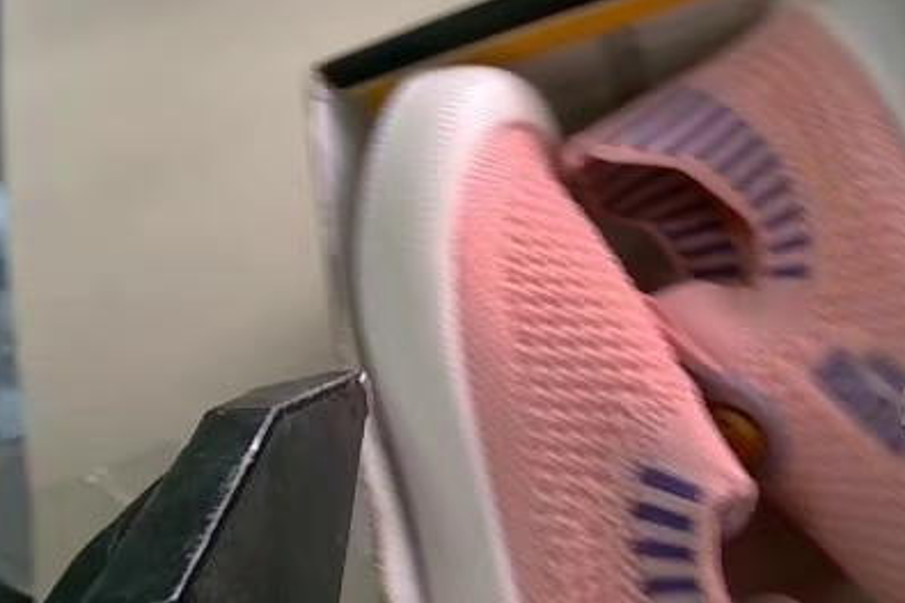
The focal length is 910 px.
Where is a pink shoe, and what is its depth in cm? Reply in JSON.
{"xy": [576, 489], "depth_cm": 15.2}
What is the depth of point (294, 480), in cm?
7.7
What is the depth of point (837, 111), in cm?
16.9
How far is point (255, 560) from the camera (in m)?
0.067
